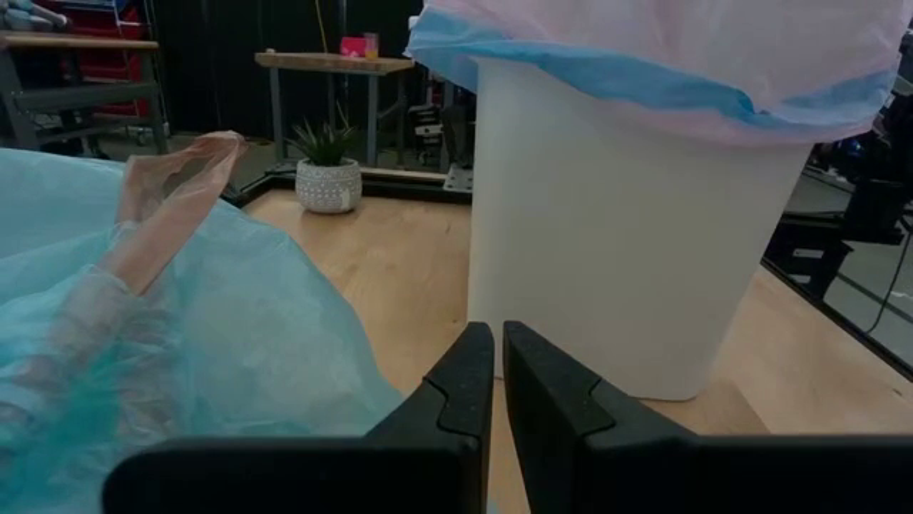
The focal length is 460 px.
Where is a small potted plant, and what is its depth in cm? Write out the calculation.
Location: (328, 179)
Edge pixels: (322, 130), (332, 213)
Size in pixels = sqrt((332 - 322)^2 + (213 - 130)^2) = 84 px
True size: about 12.6 cm
Distance = focal length * true size / size in pixels = 460 * 12.6 / 84 = 69.0 cm
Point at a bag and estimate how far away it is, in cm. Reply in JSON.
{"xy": [204, 334], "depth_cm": 14.9}
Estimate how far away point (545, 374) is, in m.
0.077
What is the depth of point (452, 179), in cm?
81.7
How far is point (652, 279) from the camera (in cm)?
29.4
